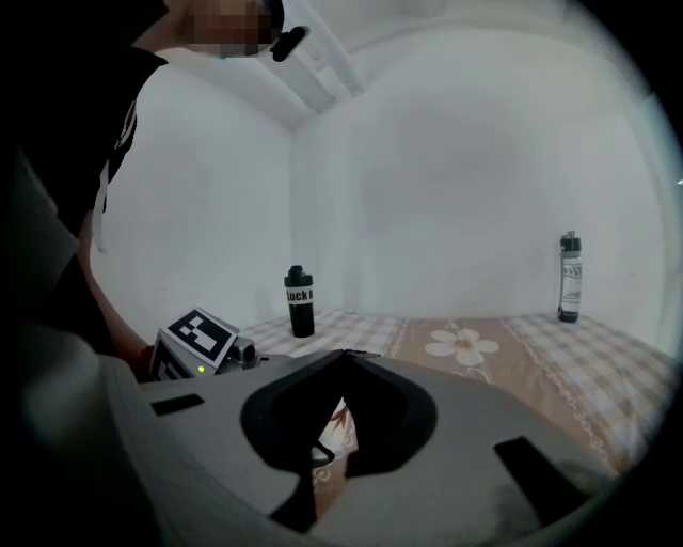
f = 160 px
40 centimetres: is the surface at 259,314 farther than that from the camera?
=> Yes.
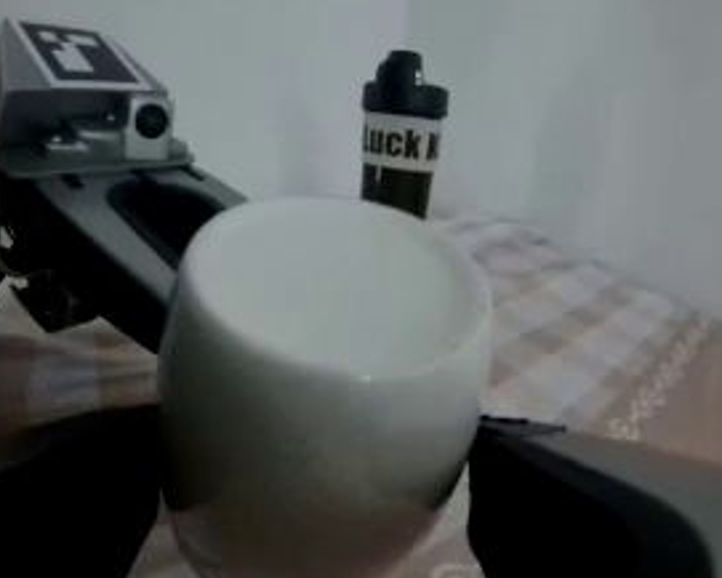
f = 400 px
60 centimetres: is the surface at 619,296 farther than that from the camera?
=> No.
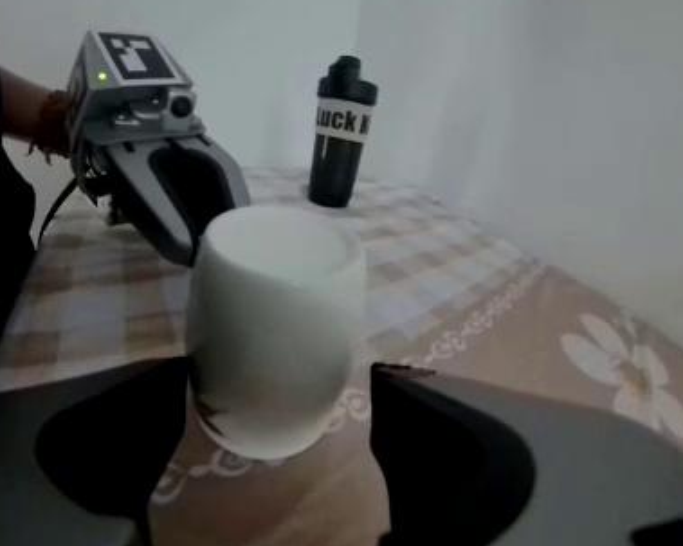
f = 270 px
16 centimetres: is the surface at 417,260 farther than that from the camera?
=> Yes.
